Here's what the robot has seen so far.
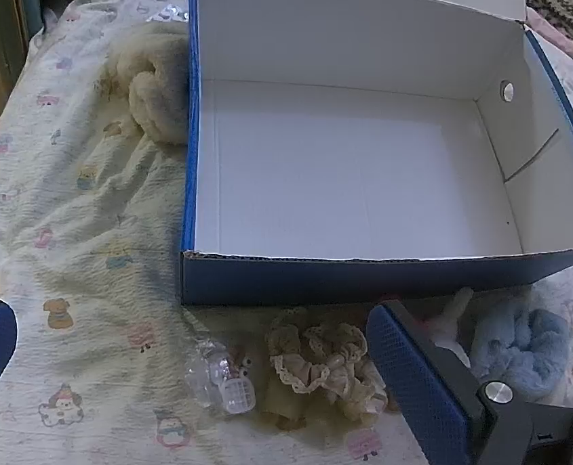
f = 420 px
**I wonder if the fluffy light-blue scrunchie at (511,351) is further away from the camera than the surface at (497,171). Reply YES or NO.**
NO.

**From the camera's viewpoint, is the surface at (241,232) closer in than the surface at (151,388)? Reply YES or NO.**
NO.

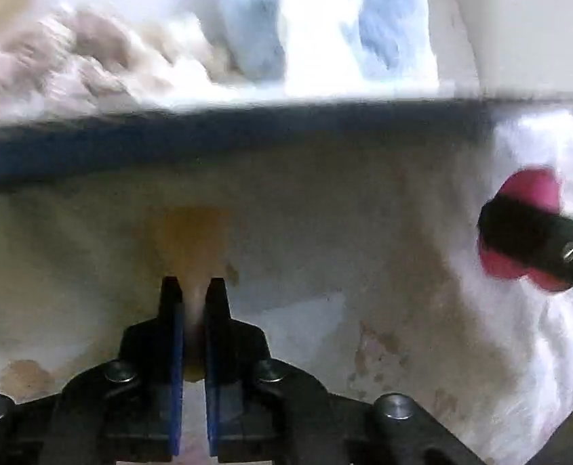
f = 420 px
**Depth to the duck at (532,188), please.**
13.4 cm.

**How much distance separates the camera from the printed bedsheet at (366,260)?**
17.4 cm.

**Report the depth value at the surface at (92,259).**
13.6 cm.

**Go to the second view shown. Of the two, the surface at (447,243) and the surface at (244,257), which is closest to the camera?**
The surface at (244,257).

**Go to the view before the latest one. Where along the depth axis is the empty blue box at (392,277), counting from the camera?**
25.1 cm.

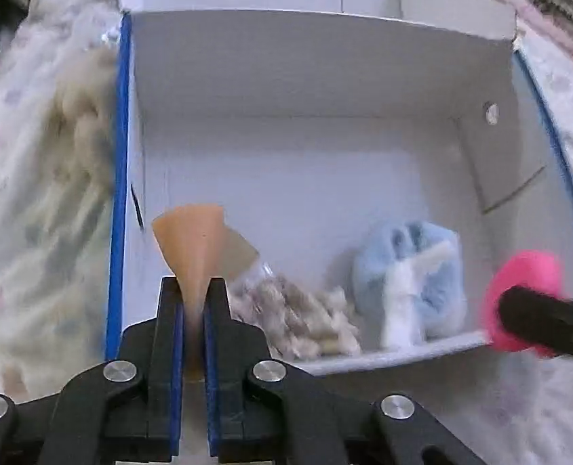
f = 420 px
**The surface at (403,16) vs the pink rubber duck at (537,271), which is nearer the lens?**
The pink rubber duck at (537,271).

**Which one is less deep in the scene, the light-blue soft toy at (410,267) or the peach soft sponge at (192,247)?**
The peach soft sponge.

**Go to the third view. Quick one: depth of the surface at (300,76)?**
33.1 cm.

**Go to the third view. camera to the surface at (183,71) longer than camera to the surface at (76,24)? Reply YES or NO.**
NO.

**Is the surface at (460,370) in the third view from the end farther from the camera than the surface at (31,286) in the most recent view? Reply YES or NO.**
NO.

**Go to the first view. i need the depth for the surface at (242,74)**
38.1 cm.

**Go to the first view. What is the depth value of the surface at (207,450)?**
23.0 cm.

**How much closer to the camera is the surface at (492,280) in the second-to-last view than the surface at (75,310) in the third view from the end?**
6.9 cm.

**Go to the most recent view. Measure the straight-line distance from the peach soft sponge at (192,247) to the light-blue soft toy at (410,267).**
21.5 cm.

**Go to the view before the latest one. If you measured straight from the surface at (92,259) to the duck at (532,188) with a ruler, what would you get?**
16.1 cm.

